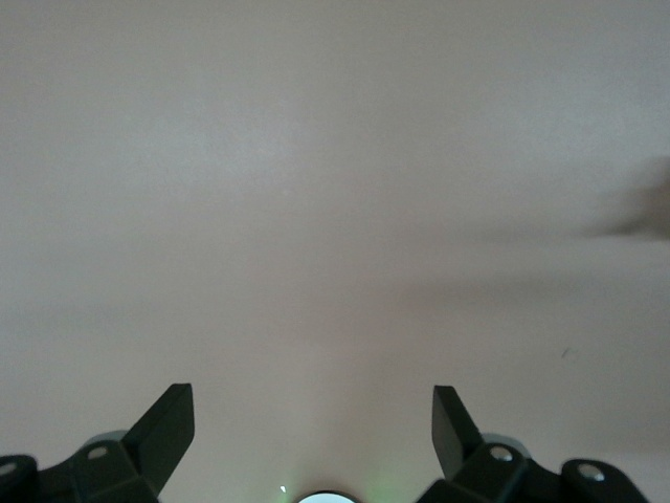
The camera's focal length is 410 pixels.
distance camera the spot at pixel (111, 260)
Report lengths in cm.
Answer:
About 64.4cm from the camera.
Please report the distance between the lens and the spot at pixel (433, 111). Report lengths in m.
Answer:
Maybe 0.572m.
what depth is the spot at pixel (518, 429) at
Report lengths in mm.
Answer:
Roughly 656mm.
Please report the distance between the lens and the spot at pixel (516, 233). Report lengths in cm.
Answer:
Close to 59.7cm.
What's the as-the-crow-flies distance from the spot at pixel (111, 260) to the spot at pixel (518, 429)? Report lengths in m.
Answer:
It's about 0.711m.
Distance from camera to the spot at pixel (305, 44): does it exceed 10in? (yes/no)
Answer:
yes
